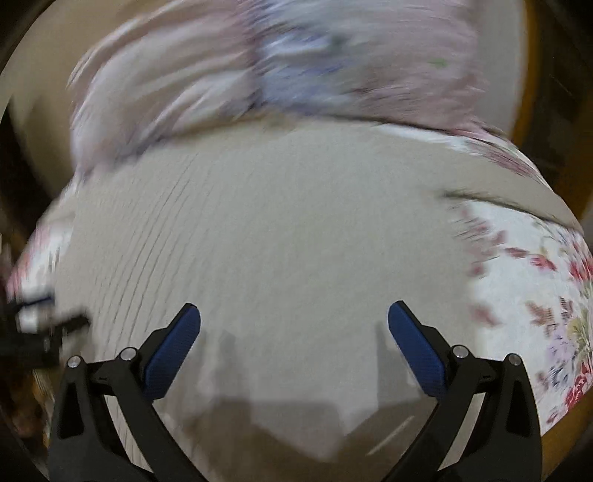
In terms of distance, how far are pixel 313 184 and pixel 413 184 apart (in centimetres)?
10.3

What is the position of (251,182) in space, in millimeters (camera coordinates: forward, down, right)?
(221, -60, -45)

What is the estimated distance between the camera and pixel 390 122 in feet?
1.06

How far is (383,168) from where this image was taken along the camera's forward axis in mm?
225

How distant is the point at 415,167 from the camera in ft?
0.74

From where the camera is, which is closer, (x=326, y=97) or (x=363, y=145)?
(x=363, y=145)

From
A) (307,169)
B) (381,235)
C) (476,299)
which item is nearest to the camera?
(476,299)

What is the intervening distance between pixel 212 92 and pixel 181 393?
385 millimetres

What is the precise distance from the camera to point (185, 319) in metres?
0.09

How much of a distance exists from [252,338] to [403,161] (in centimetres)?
24.0

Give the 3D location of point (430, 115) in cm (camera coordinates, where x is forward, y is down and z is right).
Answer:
(29.1, -21.4, 22.8)

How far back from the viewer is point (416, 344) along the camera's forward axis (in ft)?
0.25

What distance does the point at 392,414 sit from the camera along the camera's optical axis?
0.08 metres

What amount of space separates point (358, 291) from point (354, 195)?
9.5cm

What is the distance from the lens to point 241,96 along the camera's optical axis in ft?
1.02

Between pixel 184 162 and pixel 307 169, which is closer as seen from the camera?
pixel 307 169

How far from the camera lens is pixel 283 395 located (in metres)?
0.10

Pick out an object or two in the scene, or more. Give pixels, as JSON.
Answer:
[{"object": "floral bedspread", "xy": [536, 296]}]
